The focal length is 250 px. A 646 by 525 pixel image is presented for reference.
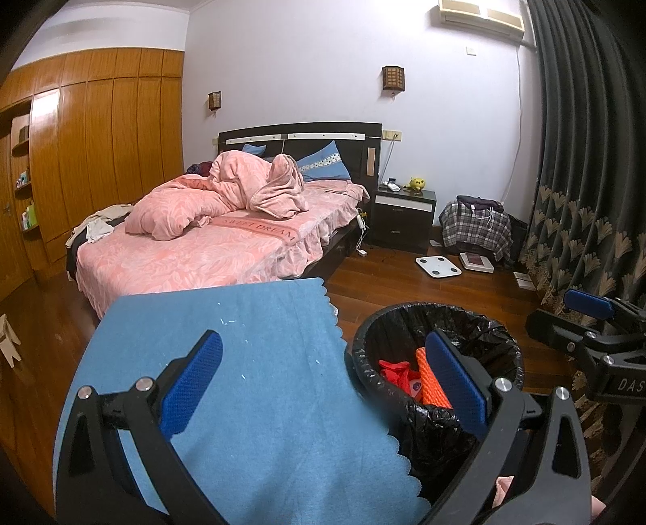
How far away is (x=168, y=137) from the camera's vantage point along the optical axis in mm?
2682

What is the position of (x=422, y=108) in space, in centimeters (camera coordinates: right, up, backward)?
(85.6, 138.2, -174.1)

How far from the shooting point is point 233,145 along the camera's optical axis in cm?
255.8

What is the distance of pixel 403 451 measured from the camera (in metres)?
0.266

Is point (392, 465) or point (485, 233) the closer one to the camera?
point (392, 465)

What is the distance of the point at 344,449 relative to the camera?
10.32 inches

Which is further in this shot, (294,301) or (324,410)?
(294,301)

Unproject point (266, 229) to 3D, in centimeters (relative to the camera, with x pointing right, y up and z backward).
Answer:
(-26.7, 16.5, -111.8)

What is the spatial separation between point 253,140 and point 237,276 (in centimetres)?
223.6

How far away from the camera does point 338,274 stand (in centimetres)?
165.9

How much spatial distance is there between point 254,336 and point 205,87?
11.574 ft

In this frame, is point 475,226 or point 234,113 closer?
point 475,226

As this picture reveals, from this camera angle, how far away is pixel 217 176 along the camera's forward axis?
55.30 inches

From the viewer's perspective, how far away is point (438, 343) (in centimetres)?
9.7

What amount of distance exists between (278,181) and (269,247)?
16.47 inches

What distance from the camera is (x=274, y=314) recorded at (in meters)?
0.515

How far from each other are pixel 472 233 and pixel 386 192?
2.603 ft
